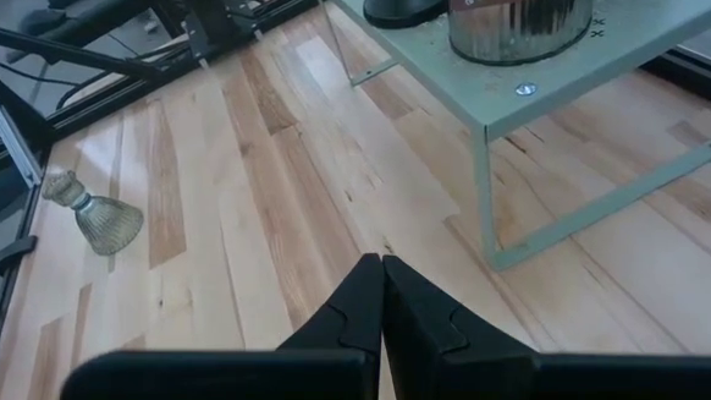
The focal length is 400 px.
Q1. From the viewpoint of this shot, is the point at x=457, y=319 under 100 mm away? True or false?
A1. True

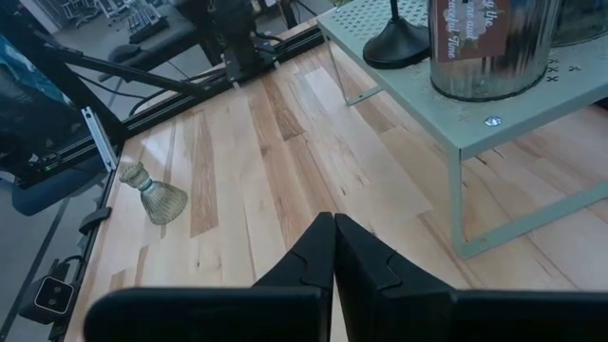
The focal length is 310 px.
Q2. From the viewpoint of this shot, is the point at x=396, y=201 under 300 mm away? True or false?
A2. False

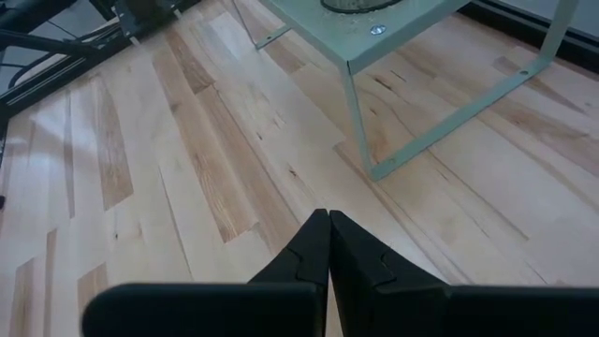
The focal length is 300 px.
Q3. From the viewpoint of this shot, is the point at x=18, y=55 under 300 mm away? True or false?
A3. False

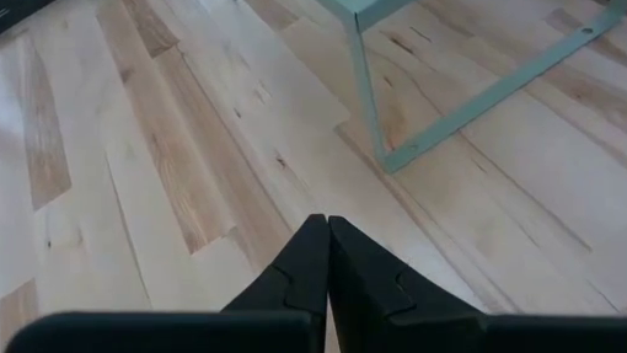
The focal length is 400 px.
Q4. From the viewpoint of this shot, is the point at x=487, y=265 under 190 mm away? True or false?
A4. False

